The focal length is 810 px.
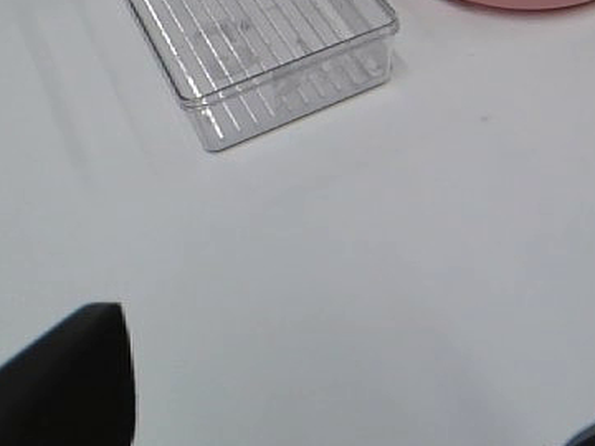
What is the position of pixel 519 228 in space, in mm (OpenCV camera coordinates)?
(116, 3, 421)

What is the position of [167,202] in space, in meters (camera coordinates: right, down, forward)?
(-0.071, -0.012, 0.458)

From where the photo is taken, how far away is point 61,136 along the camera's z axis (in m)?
0.495

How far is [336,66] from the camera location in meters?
0.462

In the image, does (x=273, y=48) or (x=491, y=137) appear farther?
(x=273, y=48)

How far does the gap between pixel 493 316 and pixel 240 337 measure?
122mm

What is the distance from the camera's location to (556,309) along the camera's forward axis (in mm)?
392

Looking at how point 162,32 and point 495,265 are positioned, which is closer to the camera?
point 495,265

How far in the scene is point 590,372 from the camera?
14.65 inches

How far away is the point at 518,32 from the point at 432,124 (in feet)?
0.320

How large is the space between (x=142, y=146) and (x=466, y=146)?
18.8 cm

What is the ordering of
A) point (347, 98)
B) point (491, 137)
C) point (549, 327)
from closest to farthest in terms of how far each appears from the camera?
point (549, 327) < point (491, 137) < point (347, 98)

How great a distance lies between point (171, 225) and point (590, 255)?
8.68 inches

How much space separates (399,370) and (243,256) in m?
0.102

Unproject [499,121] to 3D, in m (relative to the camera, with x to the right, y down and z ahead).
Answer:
(0.118, -0.059, 0.464)

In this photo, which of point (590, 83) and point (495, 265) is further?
point (590, 83)

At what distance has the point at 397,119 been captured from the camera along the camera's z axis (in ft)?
1.556

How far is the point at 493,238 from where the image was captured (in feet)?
1.374

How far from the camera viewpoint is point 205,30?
537 millimetres

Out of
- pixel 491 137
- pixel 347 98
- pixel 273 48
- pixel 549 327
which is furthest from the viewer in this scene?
pixel 273 48

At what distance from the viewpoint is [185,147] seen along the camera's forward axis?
1.574 ft

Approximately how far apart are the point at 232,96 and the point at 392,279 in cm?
13.2

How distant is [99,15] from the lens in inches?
21.93
